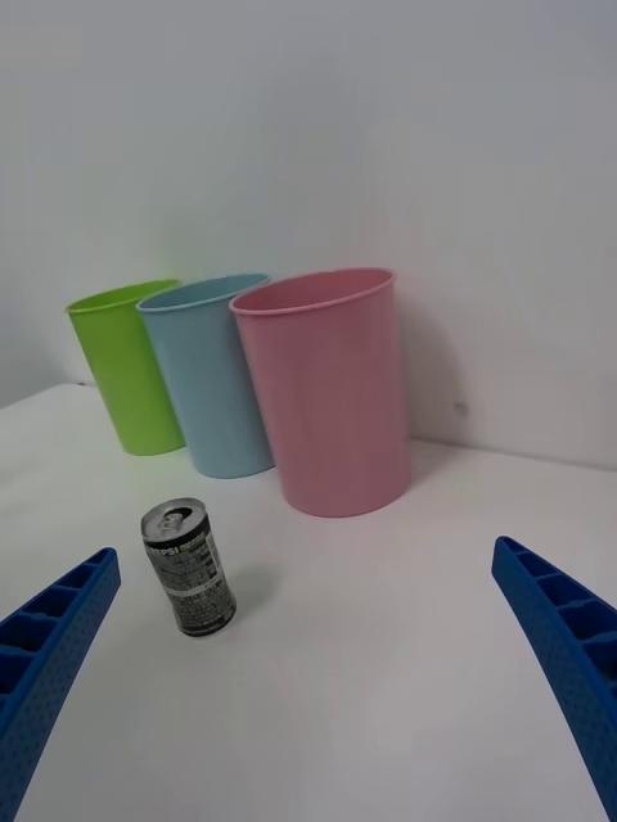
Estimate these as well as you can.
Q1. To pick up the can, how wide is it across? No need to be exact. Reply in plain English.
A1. Just about 5 cm.

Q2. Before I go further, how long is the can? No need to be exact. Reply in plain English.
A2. It comes to about 11 cm.

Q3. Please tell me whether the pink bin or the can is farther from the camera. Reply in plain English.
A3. The pink bin.

